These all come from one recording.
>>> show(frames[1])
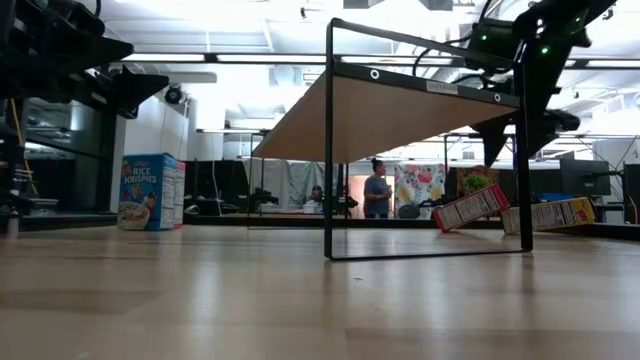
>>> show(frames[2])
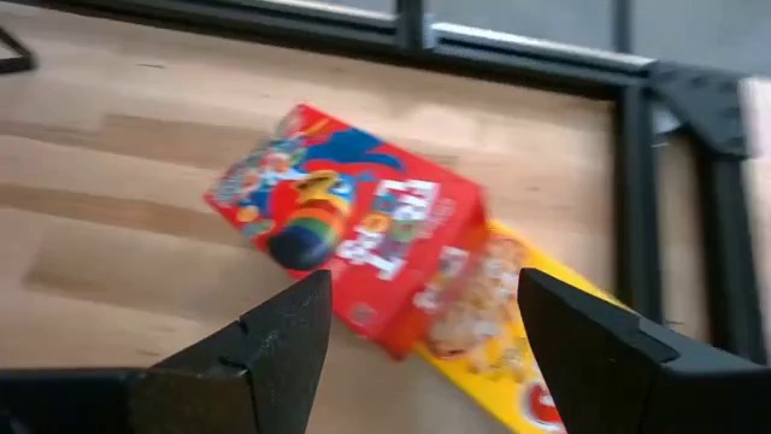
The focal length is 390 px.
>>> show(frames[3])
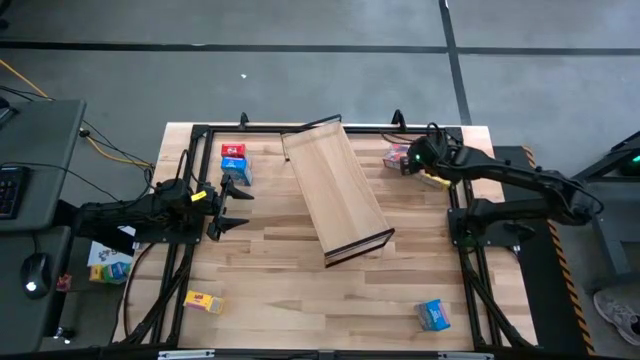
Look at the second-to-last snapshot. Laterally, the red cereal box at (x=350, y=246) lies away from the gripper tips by 29 mm to the left.
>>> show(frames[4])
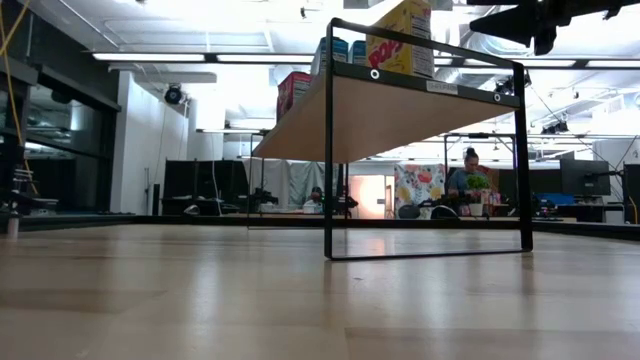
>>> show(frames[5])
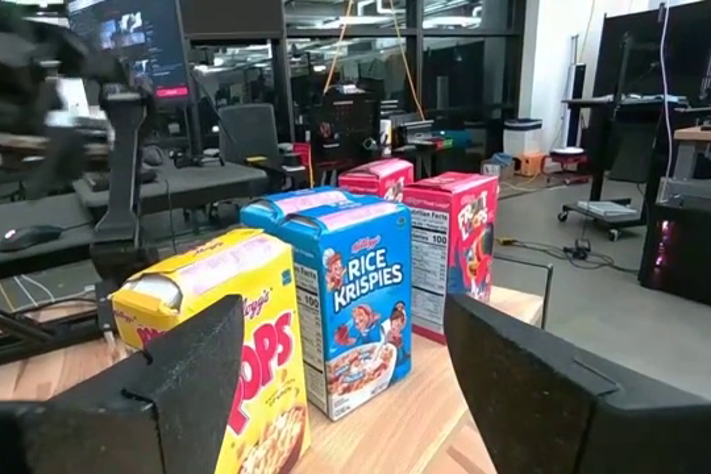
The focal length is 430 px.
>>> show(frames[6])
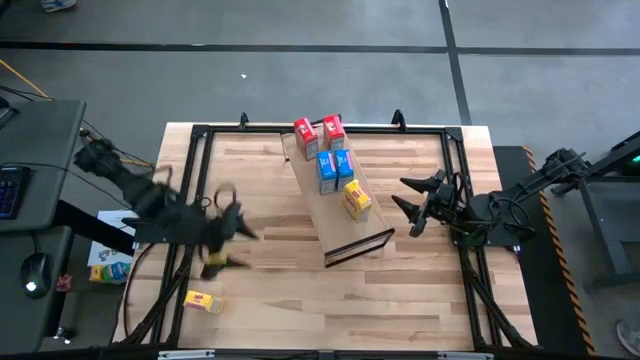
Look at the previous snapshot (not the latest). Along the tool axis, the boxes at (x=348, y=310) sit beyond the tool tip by 144 mm.
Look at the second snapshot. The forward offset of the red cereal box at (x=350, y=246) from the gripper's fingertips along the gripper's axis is 50 mm.
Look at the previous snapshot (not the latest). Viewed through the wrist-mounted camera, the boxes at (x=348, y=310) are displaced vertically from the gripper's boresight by 85 mm down.
